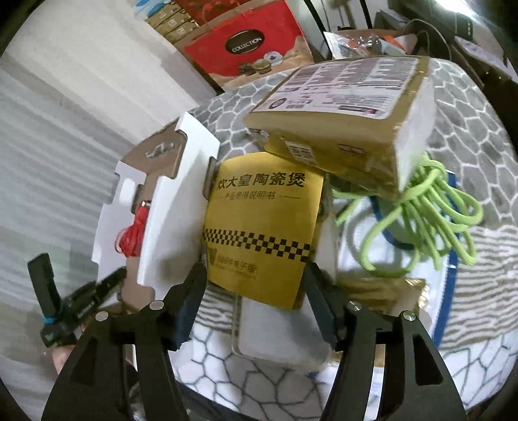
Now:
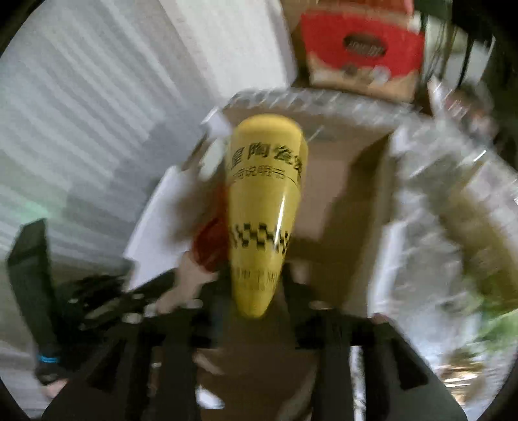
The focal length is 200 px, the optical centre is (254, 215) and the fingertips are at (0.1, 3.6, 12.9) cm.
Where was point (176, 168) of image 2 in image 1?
[105, 204]
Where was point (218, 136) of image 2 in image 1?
[127, 175]
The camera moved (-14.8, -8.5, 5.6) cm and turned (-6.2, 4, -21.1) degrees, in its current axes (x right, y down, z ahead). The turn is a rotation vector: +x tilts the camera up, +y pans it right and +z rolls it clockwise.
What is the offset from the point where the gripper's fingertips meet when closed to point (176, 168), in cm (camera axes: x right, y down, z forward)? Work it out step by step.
Same point in image 1: (105, 204)
Lens distortion: too large to triangulate
Depth by eye ≈ 16.9 cm
Right of the camera ≈ -7.1 cm
Down from the camera ≈ -4.2 cm
Offset = (right, down, depth) − fingertips = (-7.1, -4.2, 16.9) − (0.1, 3.6, 12.9) = (-7.2, -7.8, 4.0) cm
Would closing now pinch that exact spot? no
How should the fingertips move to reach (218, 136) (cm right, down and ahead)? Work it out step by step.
Same point in image 1: (127, 175)
Lens distortion: too large to triangulate
Depth by eye ≈ 19.5 cm
Right of the camera ≈ -3.8 cm
Down from the camera ≈ -8.2 cm
Offset = (right, down, depth) − fingertips = (-3.8, -8.2, 19.5) − (0.1, 3.6, 12.9) = (-3.9, -11.8, 6.6) cm
Would closing now pinch that exact spot? no
